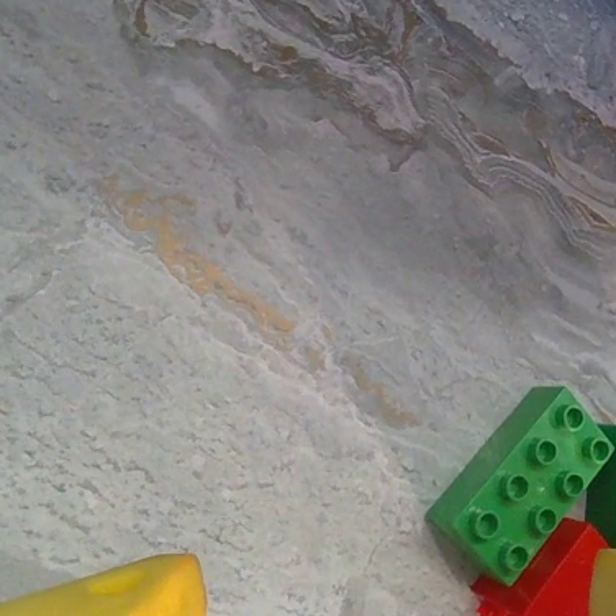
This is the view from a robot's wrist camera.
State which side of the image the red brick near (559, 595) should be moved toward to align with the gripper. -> Left
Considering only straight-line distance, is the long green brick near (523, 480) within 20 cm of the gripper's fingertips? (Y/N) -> Y
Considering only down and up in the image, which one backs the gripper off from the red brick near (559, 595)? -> Up
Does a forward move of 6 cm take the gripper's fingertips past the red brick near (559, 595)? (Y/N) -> N
